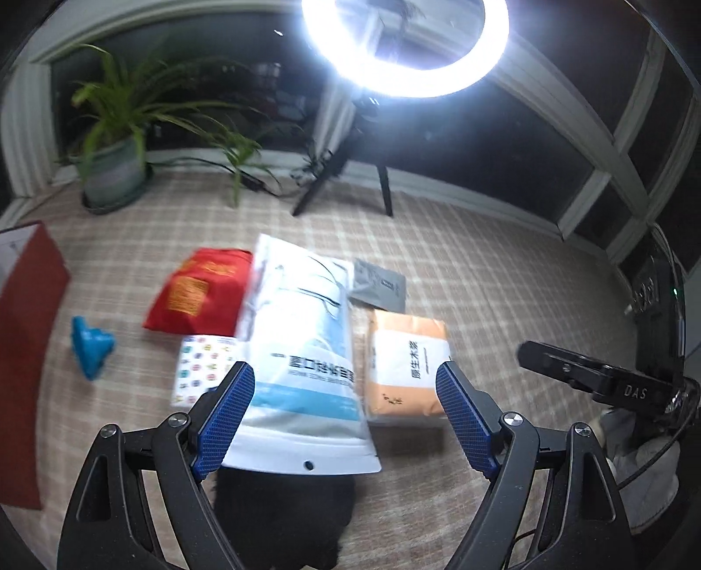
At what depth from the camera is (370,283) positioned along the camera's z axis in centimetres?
32.4

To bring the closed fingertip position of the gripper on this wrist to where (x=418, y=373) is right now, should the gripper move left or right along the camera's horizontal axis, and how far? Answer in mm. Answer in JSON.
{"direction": "right", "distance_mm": 65}

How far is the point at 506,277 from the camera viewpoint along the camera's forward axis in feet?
1.48

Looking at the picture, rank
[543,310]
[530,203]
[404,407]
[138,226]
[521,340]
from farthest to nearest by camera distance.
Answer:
[530,203] → [543,310] → [521,340] → [138,226] → [404,407]

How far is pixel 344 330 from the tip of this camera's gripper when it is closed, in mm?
134

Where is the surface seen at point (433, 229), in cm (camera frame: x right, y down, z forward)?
(16.2, -11.4, 47.3)

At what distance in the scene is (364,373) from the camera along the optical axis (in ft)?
0.87

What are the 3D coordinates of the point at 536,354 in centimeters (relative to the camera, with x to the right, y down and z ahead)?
(12.2, 4.0, 13.8)

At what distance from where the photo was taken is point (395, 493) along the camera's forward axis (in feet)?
0.63

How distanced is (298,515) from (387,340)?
0.17 m

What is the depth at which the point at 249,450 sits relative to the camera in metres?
0.14

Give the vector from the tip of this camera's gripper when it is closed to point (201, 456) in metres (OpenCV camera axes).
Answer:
(-0.043, 0.015, -0.068)

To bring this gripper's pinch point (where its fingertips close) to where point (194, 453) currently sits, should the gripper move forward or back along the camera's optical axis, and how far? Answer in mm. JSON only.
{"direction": "back", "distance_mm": 68}

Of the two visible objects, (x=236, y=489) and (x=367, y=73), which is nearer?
(x=236, y=489)

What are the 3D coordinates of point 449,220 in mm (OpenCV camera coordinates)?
(215, -147, 516)

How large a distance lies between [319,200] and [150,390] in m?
0.37

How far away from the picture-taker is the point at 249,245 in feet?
1.09

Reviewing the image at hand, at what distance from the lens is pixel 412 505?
18.7 centimetres

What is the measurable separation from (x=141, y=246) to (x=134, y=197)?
12.8 cm

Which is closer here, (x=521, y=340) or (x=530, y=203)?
(x=521, y=340)

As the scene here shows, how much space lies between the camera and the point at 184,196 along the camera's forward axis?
36.3 cm

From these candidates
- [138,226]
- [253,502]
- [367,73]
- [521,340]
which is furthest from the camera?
[521,340]

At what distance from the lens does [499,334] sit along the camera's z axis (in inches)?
13.83

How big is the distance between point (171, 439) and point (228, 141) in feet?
1.31

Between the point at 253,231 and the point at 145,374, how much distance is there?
0.23 meters

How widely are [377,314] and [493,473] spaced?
207 mm

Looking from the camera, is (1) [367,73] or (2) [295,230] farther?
(2) [295,230]
